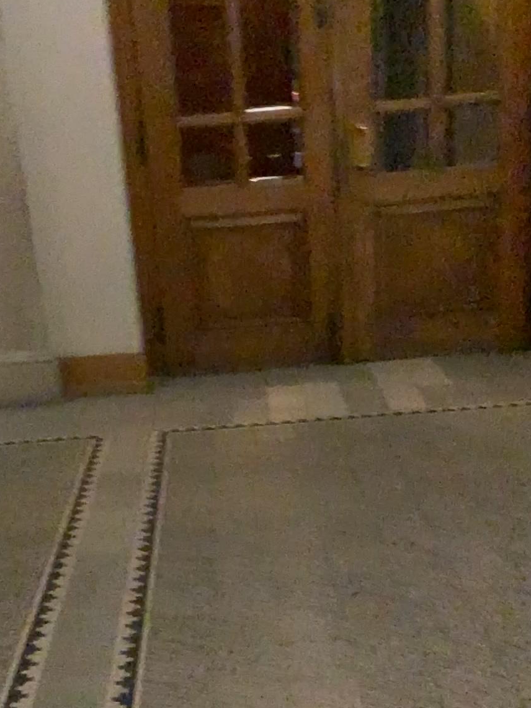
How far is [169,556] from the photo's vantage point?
3.48 m

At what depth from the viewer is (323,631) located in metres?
2.94

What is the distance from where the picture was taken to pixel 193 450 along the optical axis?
457cm

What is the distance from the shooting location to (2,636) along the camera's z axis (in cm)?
301

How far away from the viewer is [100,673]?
9.10ft

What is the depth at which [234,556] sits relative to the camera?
3.46 metres

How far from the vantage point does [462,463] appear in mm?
4189

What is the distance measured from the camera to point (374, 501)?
12.7 ft
